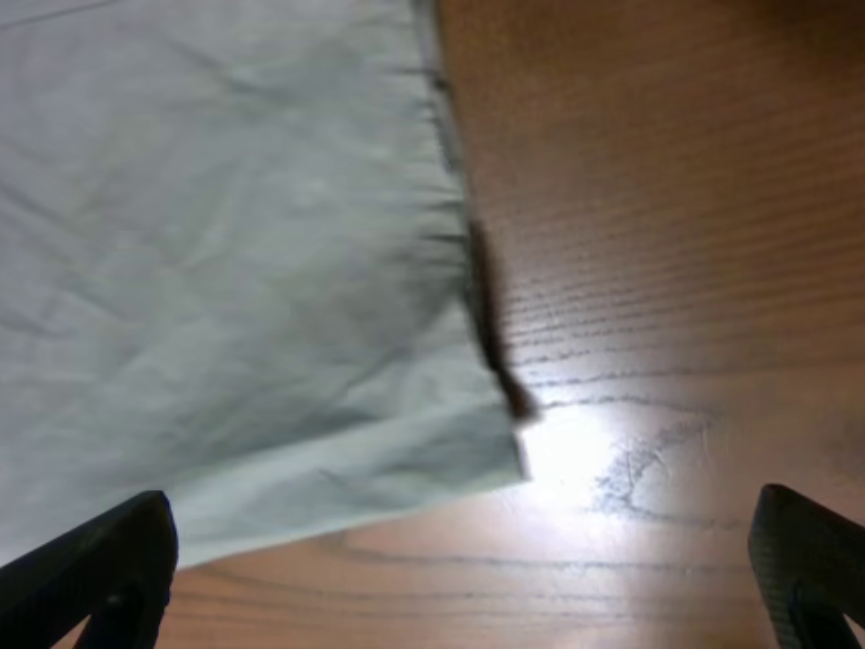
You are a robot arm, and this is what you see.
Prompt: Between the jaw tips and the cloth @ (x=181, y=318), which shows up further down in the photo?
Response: In the photo, the jaw tips appear further down.

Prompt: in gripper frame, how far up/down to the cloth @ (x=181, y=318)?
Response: Move the gripper 1.5 in down.

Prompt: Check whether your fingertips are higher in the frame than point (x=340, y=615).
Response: Yes.

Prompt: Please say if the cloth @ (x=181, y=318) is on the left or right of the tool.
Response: I'd say left.

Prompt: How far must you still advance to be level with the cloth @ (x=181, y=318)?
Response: Still 6.7 in.

